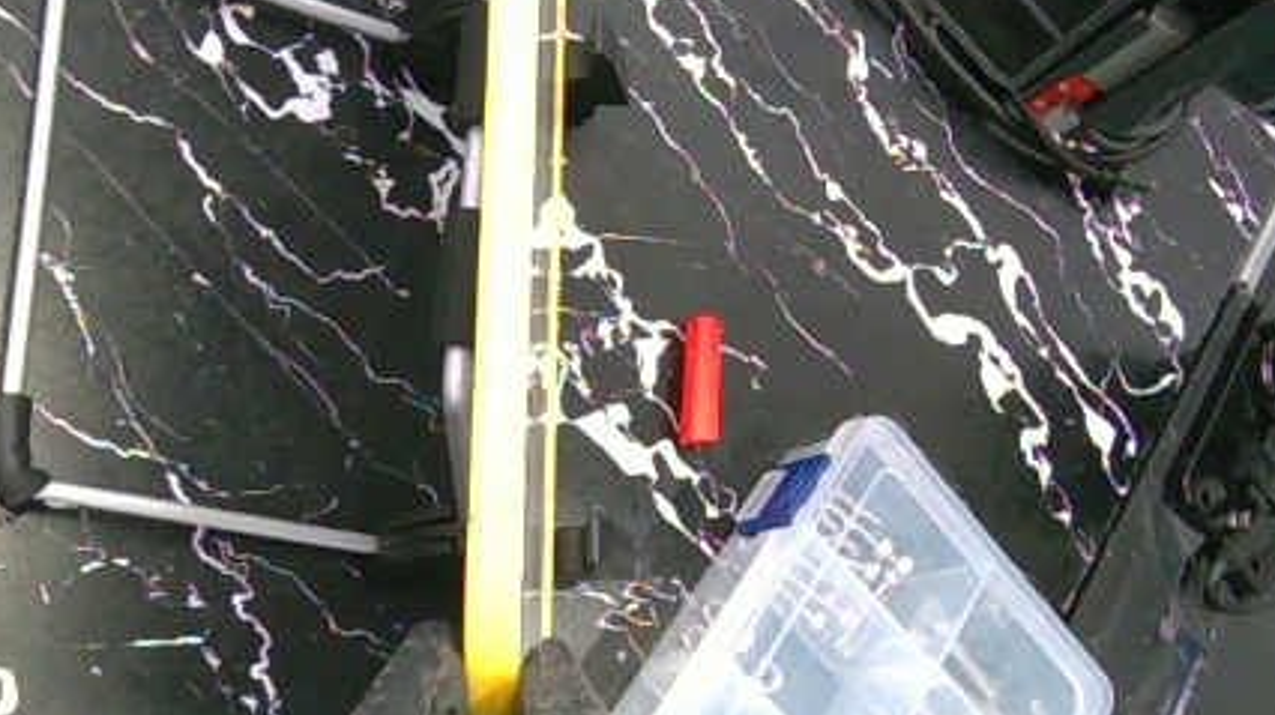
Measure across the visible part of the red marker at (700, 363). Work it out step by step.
Physical span ≈ 4.1 cm
Edges: (700, 315), (700, 444)
Span in the image = 444 - 315 = 129 px
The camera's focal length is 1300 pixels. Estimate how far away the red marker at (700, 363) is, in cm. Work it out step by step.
Depth = focal length × physical span / span in the image = 1300 × 4.1 / 129 = 41.3 cm
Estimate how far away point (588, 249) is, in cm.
40.1
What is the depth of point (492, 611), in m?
0.14
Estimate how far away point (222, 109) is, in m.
0.35
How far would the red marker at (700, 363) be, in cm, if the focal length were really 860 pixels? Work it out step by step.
Depth = focal length × physical span / span in the image = 860 × 4.1 / 129 = 27.3 cm
